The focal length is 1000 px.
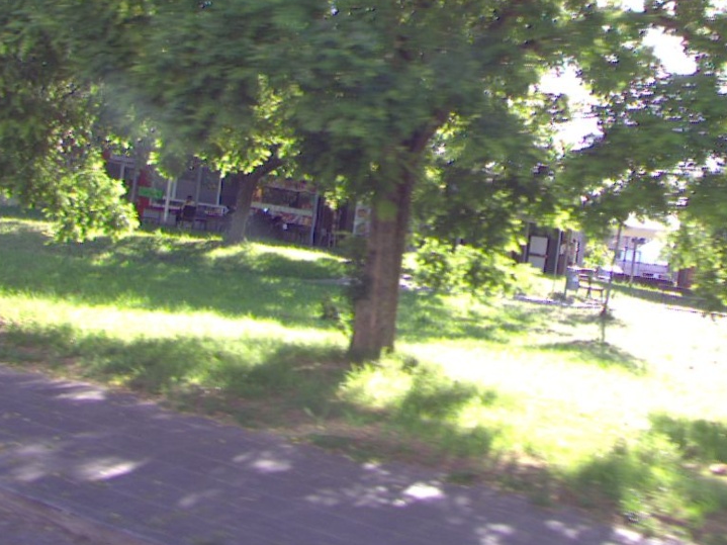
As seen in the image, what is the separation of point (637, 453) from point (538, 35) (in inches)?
121

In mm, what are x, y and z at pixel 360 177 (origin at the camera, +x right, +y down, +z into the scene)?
(-21, -704, 7663)

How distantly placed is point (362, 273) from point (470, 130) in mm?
3949

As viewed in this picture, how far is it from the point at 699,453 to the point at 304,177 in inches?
147

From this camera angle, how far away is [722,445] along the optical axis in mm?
8315

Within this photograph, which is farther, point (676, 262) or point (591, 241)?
point (676, 262)

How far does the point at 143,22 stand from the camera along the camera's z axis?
592 centimetres

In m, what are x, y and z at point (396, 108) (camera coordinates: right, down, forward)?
(0.17, -0.80, 5.02)

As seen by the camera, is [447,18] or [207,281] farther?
[207,281]

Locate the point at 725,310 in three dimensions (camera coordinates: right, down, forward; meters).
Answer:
(4.05, 0.41, 11.18)

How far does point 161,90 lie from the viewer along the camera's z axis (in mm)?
5607

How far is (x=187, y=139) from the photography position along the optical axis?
5.39 metres

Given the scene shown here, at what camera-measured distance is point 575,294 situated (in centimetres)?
3426

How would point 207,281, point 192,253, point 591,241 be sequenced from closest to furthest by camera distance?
point 591,241 → point 207,281 → point 192,253

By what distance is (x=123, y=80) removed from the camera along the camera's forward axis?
5.87 meters

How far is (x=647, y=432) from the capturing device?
854 centimetres

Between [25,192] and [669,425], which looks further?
[25,192]

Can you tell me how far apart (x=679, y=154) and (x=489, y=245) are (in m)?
4.51

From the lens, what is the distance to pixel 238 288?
2006 centimetres

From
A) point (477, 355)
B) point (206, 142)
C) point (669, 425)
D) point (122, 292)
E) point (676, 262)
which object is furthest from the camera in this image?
point (122, 292)

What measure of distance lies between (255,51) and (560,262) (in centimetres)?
4893

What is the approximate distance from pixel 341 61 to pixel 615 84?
212 centimetres

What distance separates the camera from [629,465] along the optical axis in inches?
264
